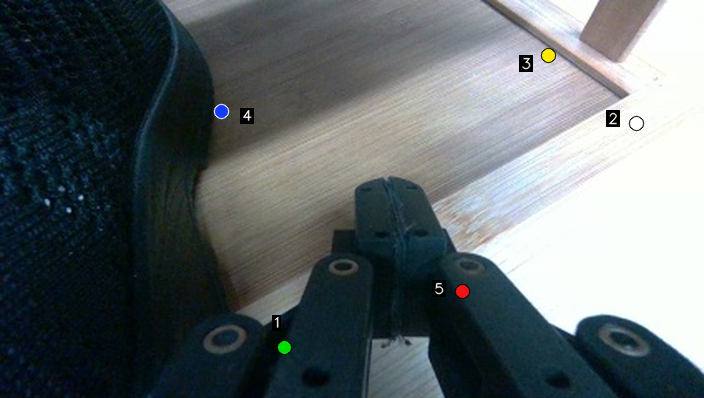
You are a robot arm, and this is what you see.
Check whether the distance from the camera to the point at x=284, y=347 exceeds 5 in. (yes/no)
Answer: no
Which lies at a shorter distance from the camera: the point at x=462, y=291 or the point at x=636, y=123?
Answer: point at x=462, y=291
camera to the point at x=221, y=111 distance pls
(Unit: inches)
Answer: 6.1
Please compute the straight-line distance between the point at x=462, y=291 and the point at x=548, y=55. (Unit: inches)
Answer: 5.4
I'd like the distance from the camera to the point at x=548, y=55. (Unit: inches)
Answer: 6.1
